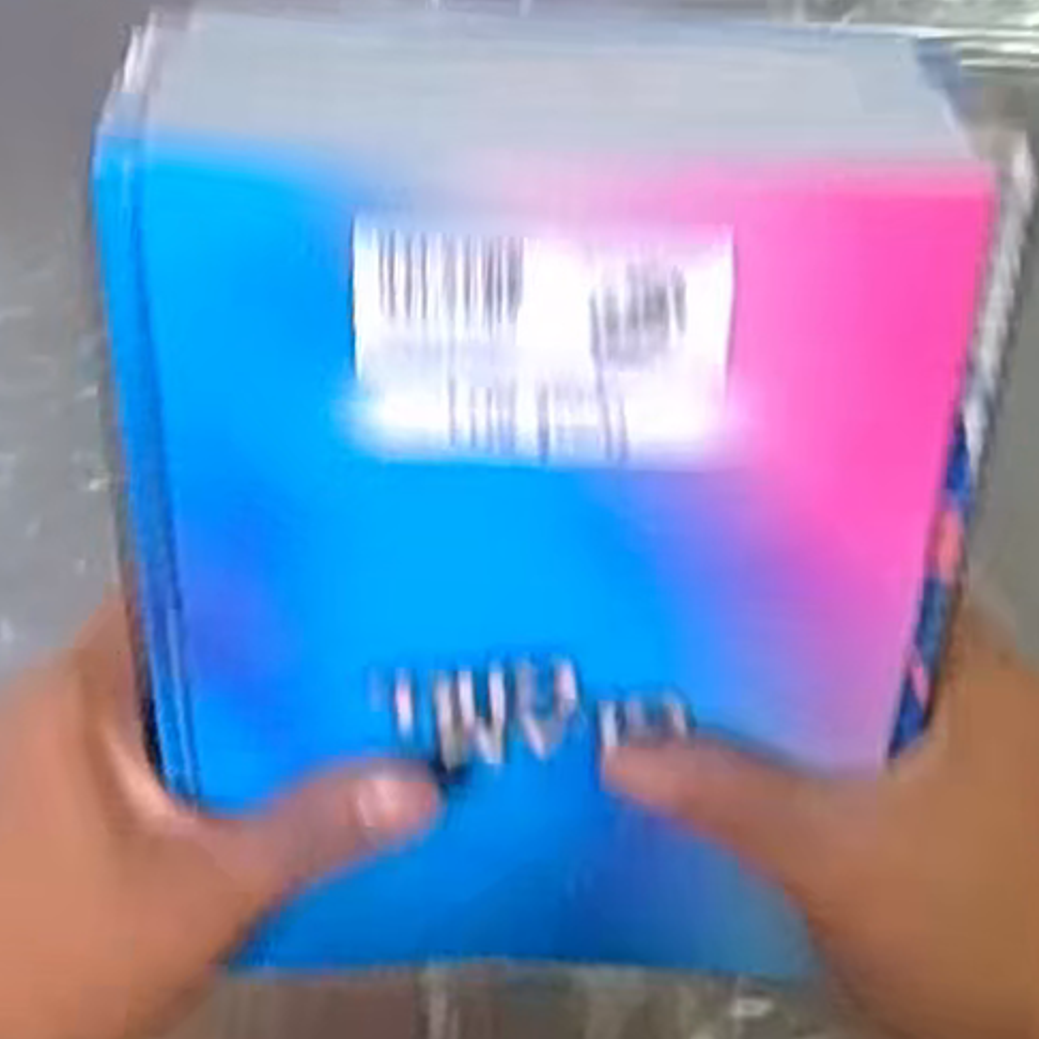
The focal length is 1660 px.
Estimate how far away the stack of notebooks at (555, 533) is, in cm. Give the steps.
Endpoints: (561, 16), (561, 966)
Actual size: about 19.2 cm
Size in pixels = 966 - 16 = 950 px
Distance = focal length * actual size / size in pixels = 1660 * 19.2 / 950 = 33.5 cm
